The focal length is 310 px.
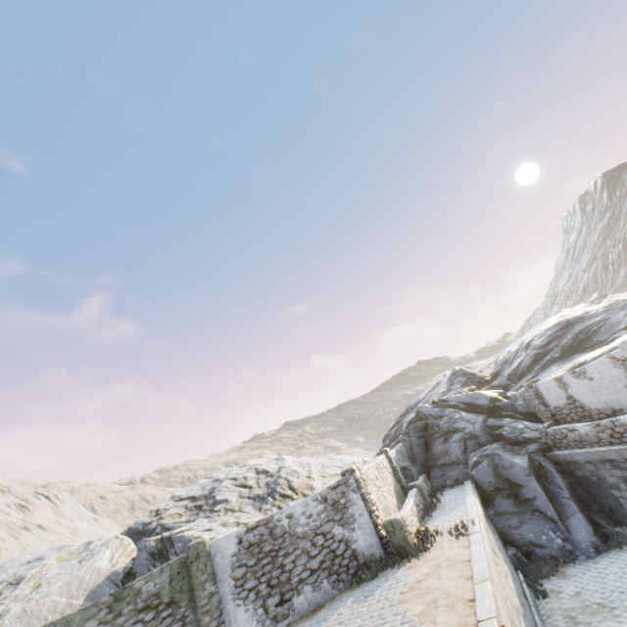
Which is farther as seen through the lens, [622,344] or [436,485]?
[436,485]

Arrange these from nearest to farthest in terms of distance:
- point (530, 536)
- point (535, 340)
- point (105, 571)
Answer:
1. point (105, 571)
2. point (530, 536)
3. point (535, 340)

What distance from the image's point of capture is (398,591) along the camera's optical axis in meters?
8.66

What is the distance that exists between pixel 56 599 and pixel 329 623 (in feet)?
33.2

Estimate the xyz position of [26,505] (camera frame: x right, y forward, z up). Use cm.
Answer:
(-4933, 5397, -3297)

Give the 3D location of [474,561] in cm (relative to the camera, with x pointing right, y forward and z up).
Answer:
(412, 802, -635)

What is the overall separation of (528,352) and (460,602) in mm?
23959

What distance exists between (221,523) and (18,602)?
22.8 feet

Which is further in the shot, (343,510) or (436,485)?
(436,485)

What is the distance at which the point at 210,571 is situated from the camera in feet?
33.1

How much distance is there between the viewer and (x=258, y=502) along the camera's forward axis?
17.6 m

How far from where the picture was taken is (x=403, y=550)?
10.8 meters

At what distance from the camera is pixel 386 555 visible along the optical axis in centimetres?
1108

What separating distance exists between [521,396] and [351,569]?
1421cm

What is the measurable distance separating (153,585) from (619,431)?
1720cm

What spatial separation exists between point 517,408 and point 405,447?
7.92 meters

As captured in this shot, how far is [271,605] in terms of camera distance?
9984 mm

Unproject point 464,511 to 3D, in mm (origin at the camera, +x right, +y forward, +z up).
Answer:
(6073, 12578, -7960)

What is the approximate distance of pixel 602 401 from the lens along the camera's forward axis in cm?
1310

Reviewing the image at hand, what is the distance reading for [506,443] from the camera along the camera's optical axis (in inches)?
660

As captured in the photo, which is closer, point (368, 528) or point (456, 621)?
point (456, 621)

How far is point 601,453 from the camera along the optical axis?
12500mm

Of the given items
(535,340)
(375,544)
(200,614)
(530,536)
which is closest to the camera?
(200,614)
